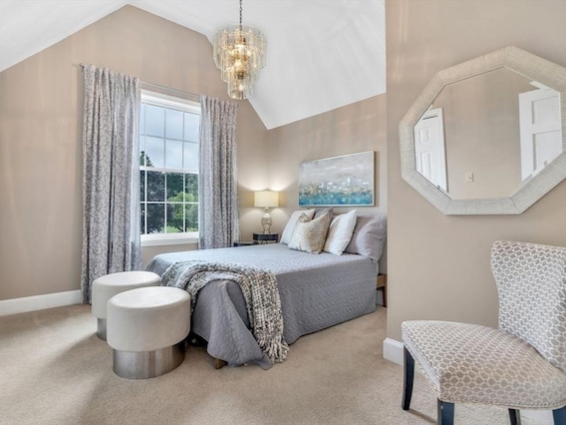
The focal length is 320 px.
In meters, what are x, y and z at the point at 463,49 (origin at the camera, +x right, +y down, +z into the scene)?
(1.07, -0.97, 1.91)

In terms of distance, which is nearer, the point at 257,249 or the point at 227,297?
the point at 227,297

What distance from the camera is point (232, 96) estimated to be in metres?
2.95

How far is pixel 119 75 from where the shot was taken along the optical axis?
147 inches

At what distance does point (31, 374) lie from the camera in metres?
1.97

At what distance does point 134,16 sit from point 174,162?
1.86 metres

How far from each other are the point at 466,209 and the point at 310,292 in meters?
1.35

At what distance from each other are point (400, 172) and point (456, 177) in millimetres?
359

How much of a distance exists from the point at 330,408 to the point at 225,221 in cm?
330

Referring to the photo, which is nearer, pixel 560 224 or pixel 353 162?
pixel 560 224

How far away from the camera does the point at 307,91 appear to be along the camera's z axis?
443cm

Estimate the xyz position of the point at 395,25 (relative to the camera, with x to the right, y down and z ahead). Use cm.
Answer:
(77, -130, 222)

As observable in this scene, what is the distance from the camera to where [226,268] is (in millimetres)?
2434

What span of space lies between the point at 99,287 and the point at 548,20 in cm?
334

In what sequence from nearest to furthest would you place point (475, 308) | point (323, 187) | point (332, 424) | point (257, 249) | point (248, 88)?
point (332, 424) → point (475, 308) → point (248, 88) → point (257, 249) → point (323, 187)

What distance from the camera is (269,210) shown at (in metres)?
5.22

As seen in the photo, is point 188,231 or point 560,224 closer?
point 560,224

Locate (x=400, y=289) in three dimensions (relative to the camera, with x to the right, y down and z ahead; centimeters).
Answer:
(81, 53, 221)

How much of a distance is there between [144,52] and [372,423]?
178 inches

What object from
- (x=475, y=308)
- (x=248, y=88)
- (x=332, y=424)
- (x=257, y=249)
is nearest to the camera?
(x=332, y=424)

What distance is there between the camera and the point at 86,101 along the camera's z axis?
350 centimetres

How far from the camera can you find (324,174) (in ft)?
14.4

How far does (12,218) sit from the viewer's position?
3.15m
